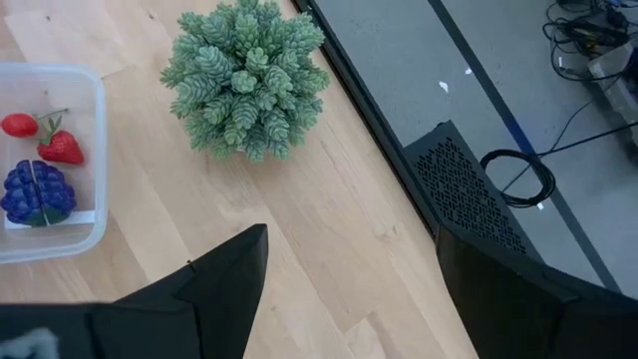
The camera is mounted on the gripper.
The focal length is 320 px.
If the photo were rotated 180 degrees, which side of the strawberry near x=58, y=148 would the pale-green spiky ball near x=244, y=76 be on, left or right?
Left.

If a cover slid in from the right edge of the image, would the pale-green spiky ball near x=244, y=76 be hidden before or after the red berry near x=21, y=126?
Before.

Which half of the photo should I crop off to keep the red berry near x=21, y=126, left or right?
Right.

